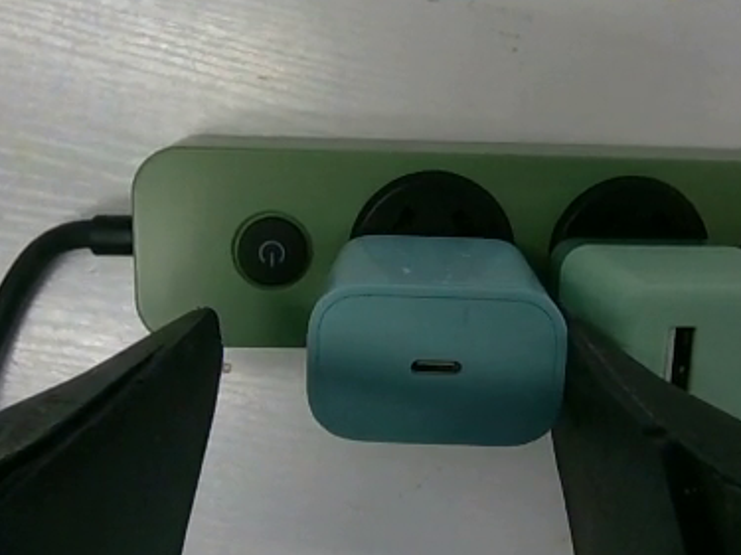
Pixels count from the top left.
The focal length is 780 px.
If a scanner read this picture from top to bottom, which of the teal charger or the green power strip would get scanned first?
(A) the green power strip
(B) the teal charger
(A) the green power strip

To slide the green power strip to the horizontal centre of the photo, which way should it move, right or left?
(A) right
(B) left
(B) left

